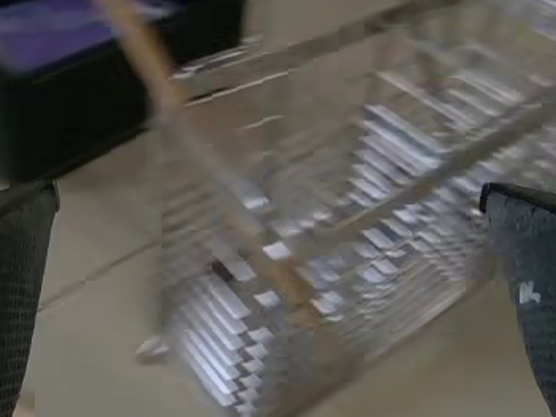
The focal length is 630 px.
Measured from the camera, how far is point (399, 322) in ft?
1.038

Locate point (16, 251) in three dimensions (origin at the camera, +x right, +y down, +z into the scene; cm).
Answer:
(-3.5, 0.6, 8.2)

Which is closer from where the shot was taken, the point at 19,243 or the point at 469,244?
the point at 19,243

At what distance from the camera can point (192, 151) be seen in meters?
0.202

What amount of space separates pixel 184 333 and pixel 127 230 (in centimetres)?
9.3

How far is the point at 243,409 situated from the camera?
0.903ft

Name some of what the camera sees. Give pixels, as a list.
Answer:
- basket [387, 170]

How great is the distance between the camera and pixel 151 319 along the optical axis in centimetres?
31.4

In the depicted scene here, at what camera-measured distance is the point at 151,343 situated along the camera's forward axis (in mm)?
297

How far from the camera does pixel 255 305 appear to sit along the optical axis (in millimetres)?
217

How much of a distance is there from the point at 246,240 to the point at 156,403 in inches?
5.00

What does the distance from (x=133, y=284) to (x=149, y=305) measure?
0.055 feet

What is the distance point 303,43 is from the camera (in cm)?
25.5

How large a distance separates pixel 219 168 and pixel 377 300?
0.132 m

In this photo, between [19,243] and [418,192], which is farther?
[418,192]

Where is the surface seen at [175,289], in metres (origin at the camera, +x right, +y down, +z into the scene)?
(-0.046, 0.035, 0.277)

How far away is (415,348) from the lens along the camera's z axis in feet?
1.049
